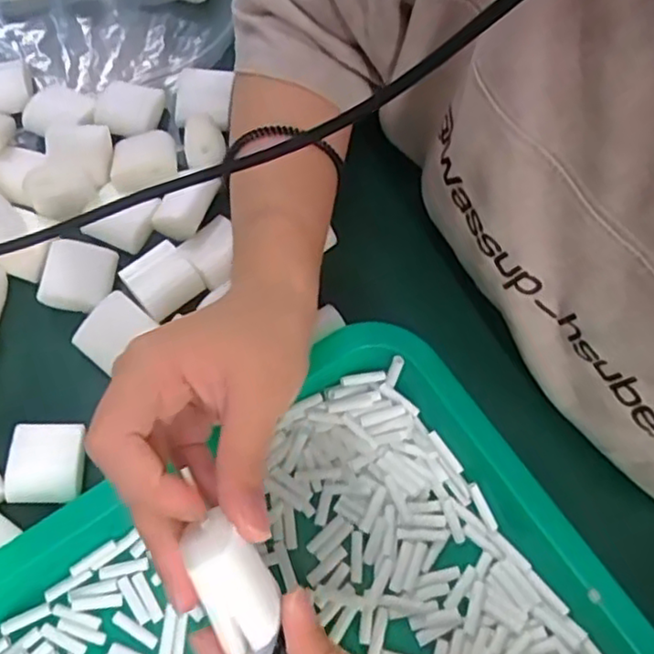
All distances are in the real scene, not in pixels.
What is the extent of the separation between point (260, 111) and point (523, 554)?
0.812 ft

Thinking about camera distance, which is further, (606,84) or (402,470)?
(402,470)

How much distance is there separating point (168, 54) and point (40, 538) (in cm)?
30.1

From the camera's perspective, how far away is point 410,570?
312 mm

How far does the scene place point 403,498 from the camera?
0.32 m

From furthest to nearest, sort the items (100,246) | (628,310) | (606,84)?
(100,246), (628,310), (606,84)

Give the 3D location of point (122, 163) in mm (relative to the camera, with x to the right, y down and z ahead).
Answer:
(-116, -93, 358)

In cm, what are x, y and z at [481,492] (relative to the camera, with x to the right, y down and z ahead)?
(7.1, 7.7, 32.0)

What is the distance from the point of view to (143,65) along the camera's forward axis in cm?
40.4

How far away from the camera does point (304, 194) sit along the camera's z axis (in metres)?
0.30

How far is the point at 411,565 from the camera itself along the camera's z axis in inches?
12.32

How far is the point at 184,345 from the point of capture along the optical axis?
9.26 inches

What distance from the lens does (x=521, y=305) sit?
1.033ft

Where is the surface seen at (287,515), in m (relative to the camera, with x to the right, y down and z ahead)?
(-0.020, 0.089, 0.315)

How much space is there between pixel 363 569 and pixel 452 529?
4.6cm

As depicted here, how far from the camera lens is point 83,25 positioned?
412mm

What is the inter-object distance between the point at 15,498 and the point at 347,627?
164 millimetres

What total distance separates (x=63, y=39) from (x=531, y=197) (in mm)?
321

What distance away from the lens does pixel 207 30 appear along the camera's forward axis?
415mm

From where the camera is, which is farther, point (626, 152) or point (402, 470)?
point (402, 470)

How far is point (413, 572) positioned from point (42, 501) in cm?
17.7

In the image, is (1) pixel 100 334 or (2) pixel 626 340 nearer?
(2) pixel 626 340

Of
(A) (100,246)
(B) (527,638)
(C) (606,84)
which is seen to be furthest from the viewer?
(A) (100,246)
